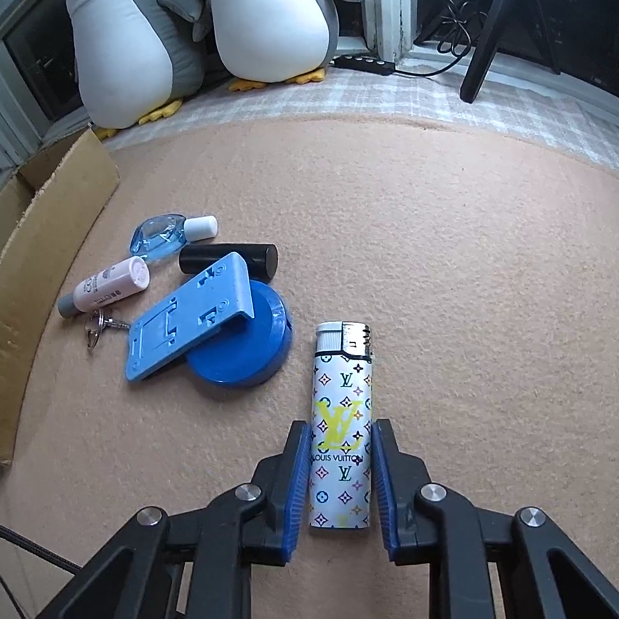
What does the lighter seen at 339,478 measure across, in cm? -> Roughly 2.2 cm.
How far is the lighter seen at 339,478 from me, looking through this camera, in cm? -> The lighter seen at 339,478 sits about 10.8 cm away.
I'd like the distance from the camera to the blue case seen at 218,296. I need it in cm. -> Around 13.2 cm.
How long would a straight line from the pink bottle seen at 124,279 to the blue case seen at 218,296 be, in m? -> About 0.072 m, straight-line.
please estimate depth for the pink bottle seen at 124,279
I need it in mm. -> It's roughly 151 mm from the lens.
